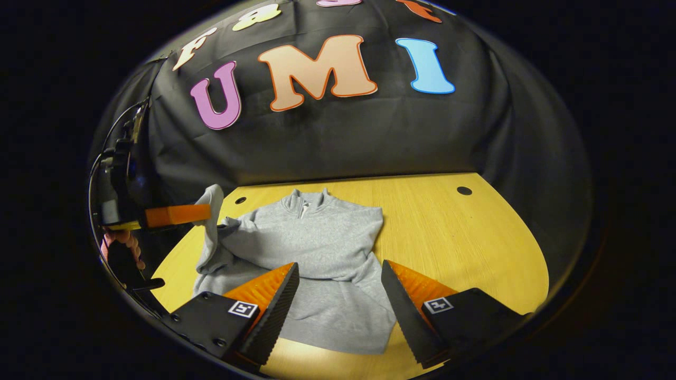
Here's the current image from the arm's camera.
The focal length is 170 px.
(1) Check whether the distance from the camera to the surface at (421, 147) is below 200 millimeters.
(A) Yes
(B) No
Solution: (B)
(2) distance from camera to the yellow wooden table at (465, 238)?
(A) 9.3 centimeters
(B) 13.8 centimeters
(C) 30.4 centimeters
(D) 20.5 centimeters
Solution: (C)
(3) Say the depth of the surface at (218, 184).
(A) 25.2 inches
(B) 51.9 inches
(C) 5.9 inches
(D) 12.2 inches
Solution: (A)
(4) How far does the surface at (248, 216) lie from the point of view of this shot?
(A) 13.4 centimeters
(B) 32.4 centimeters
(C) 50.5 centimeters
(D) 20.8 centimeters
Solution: (C)
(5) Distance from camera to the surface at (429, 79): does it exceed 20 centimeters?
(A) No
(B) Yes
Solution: (B)
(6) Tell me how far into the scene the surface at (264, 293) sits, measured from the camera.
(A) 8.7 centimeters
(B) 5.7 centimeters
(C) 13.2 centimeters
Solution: (A)
